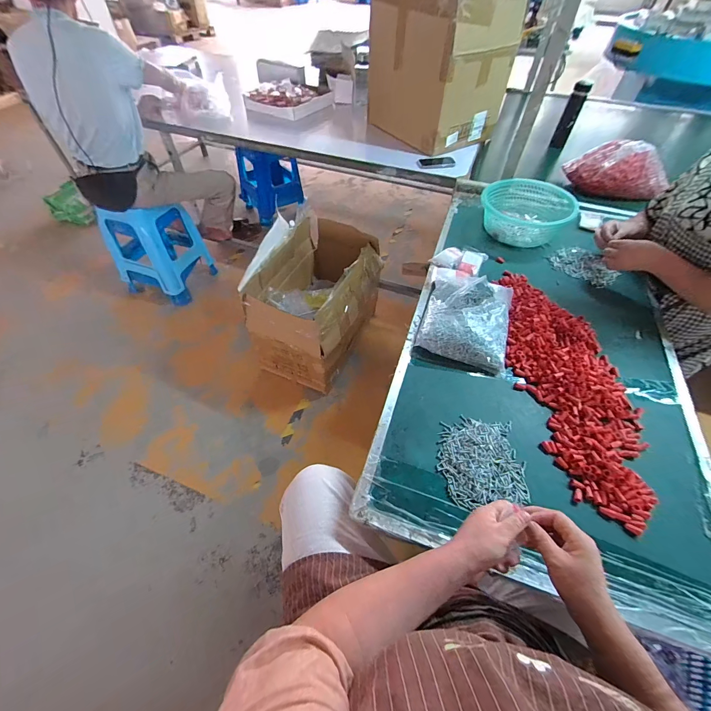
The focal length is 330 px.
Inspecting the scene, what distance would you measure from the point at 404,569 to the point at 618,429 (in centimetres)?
53.4

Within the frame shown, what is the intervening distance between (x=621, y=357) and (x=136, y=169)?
1913mm

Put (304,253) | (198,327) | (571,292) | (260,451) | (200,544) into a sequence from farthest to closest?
(198,327)
(304,253)
(260,451)
(200,544)
(571,292)

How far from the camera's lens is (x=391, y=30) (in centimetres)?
129.1

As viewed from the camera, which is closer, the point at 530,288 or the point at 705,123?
the point at 530,288

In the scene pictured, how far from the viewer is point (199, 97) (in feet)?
5.230

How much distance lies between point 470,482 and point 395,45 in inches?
64.91

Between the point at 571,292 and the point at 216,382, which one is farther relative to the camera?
the point at 216,382

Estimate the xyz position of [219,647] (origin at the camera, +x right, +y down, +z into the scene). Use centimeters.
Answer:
(-42.8, 92.2, 102.8)

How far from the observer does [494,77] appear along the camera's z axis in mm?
1272

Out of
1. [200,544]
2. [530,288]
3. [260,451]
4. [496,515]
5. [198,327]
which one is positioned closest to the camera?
[496,515]

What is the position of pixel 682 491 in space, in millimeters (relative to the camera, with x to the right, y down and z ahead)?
(591, 245, 589)

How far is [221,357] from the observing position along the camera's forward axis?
2.147 metres

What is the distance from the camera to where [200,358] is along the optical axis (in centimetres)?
205.8

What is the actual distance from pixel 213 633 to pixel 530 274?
1516 mm

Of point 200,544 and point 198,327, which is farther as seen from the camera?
point 198,327

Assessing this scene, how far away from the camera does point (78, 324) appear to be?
173.7 centimetres

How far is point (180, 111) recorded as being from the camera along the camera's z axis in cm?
163.7

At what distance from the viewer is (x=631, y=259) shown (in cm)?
86.9

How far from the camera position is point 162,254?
167.0 cm

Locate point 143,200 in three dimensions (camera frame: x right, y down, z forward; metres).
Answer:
(-0.969, -0.709, 1.489)

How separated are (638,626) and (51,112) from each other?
7.230ft

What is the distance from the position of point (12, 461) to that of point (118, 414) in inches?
19.25
